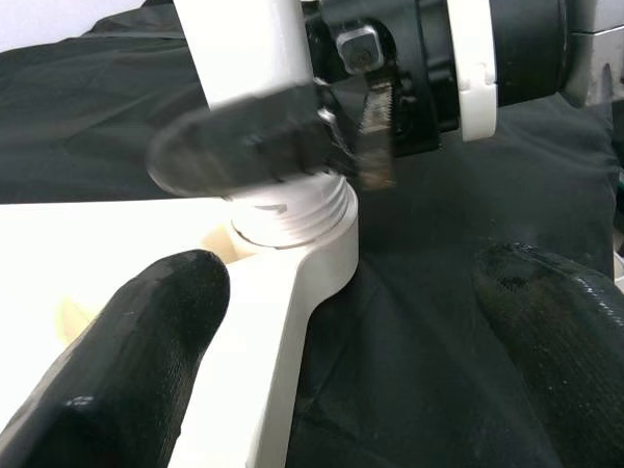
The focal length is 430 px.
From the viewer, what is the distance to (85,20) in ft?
1.795

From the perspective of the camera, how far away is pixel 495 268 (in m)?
0.091

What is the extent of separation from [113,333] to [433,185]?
9.19 inches

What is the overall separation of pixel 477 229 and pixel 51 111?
0.392 meters

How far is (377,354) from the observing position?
0.634 feet

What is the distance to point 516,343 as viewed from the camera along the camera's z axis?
8.2cm

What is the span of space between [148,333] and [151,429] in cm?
1.4

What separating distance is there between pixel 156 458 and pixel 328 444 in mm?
119

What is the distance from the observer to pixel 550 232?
228 mm

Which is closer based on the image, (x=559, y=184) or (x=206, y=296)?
(x=206, y=296)

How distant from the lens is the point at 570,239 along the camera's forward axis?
223mm

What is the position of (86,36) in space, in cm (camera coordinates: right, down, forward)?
(-28.6, -25.0, 54.8)

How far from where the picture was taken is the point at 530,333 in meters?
0.077

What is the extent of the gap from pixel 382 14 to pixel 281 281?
109mm

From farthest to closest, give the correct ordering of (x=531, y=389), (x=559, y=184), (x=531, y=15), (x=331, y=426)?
1. (x=559, y=184)
2. (x=331, y=426)
3. (x=531, y=15)
4. (x=531, y=389)

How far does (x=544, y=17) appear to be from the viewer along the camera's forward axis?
4.35 inches

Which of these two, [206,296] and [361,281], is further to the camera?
[361,281]

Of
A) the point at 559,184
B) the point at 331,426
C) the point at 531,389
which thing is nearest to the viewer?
the point at 531,389

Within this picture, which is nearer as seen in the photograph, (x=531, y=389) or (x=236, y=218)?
(x=531, y=389)

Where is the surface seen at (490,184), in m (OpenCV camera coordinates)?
(0.108, -0.030, 0.260)

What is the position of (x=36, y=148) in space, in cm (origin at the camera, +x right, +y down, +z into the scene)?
(-22.7, -7.1, 35.7)

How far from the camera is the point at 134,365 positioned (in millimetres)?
62
